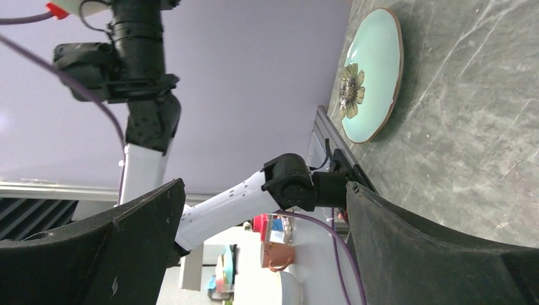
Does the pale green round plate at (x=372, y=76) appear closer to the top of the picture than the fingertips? Yes.
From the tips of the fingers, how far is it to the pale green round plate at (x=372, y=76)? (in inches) 14 inches.
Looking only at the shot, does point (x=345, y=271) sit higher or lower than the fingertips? Lower.
